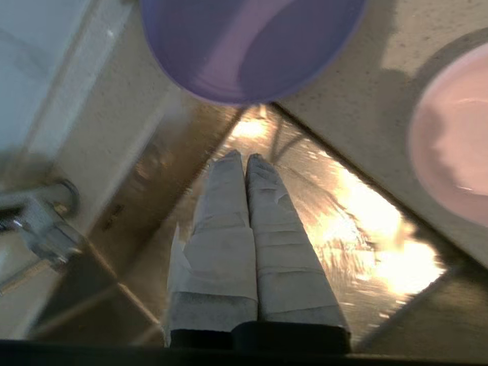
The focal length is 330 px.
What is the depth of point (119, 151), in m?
0.385
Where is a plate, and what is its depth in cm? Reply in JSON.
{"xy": [250, 46], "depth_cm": 30.2}
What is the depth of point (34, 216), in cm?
36.1
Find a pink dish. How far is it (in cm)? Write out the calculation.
Pixel: (478, 132)
Opposite edges: (470, 51), (470, 220)
Size in pixels = 220 − 51 = 169 px
Actual size ≈ 13.0 cm
Distance = focal length × actual size / size in pixels = 330 × 13.0 / 169 = 25.4 cm
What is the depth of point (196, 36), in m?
0.314
